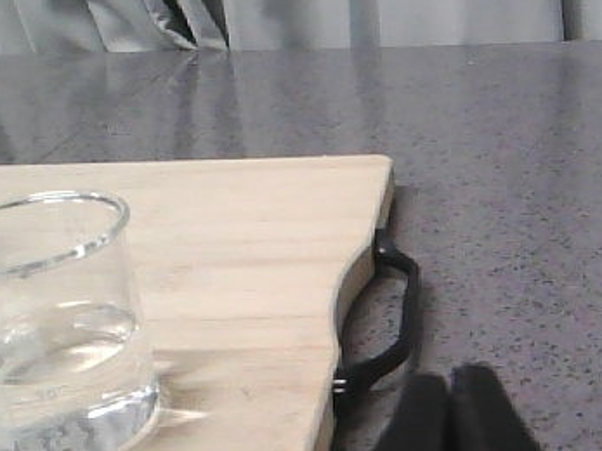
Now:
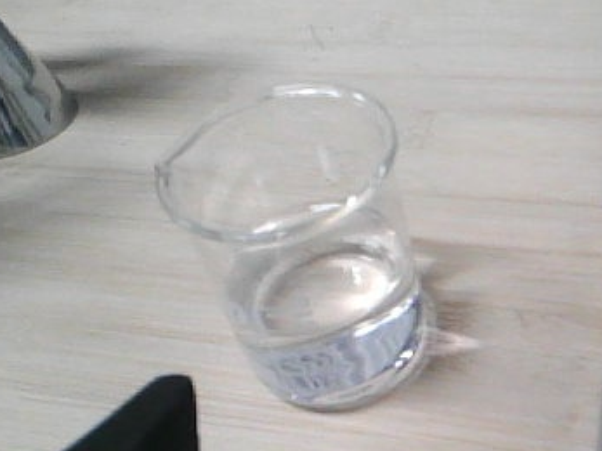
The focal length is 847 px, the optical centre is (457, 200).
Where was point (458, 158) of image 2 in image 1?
[206, 294]
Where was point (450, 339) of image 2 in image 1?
[180, 414]
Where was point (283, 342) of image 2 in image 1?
[18, 392]
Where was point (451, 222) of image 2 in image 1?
[194, 336]
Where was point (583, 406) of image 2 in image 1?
[291, 444]
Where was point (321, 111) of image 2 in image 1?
[72, 211]
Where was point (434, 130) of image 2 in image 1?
[188, 277]
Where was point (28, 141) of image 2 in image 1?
out of view
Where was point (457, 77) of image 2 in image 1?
[213, 242]
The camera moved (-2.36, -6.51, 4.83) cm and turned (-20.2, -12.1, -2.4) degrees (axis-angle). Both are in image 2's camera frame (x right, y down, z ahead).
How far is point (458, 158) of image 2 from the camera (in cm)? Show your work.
Match in image 1: (206, 294)
Lens distortion: small
Corrected for the turn = (206, 294) rotated by (20.2, 12.1, 2.4) degrees = (392, -15)
Disparity in y = -15 − 158 = -173 px
Pixels from centre = -15 − 200 = -215 px
Depth = (focal length × move down − pixels from centre × move ahead) ÷ disparity = (847 × (-6.51) − (-215) × 4.83) ÷ (-173) = (-5513.97 − (-1038.45)) ÷ (-173) = -4475.52 ÷ (-173) = 25.9 cm
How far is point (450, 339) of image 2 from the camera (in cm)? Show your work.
Match in image 1: (180, 414)
Lens distortion: small
Corrected for the turn = (180, 414) rotated by (20.2, 12.1, 2.4) degrees = (371, 100)
Disparity in y = 100 − 339 = -239 px
Pixels from centre = 100 − 200 = -100 px
Depth = (focal length × move down − pixels from centre × move ahead) ÷ disparity = (847 × (-6.51) − (-100) × 4.83) ÷ (-239) = (-5513.97 − (-483)) ÷ (-239) = -5030.97 ÷ (-239) = 21.1 cm
